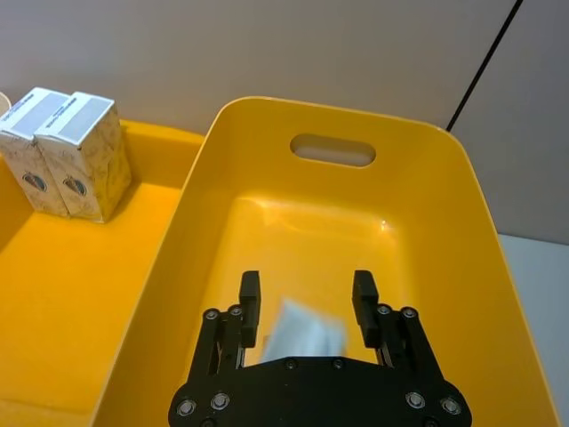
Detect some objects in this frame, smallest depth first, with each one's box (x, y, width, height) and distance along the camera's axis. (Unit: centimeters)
small cardboard box: [36, 93, 95, 129]; 26.1 cm
small cardboard box: [0, 87, 69, 129]; 27.0 cm
yellow plastic bin: [0, 122, 203, 305]; 29.2 cm
white object: [501, 235, 68, 191]; 36.4 cm
yellow plastic bin: [92, 98, 466, 329]; 37.1 cm

